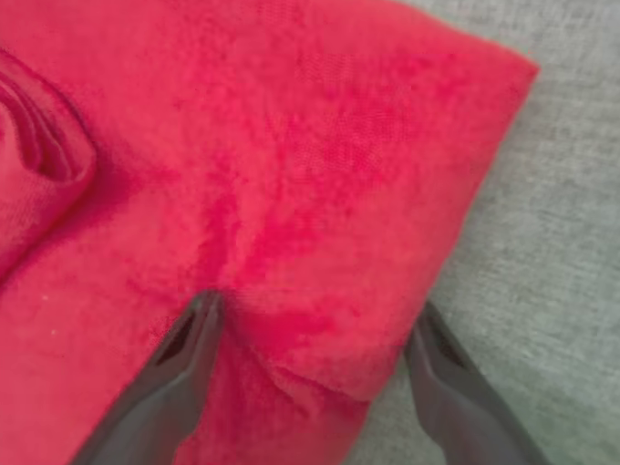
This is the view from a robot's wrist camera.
Query: Find the distance between pixel x=520, y=390 and the camera. [centimeters]
Result: 8.1
Query: I'd like the distance from the camera to pixel x=467, y=265. [centimeters]
Result: 8.3
Query: What's the distance to pixel x=568, y=249 from the camera position (centimeters)?
Result: 7.6
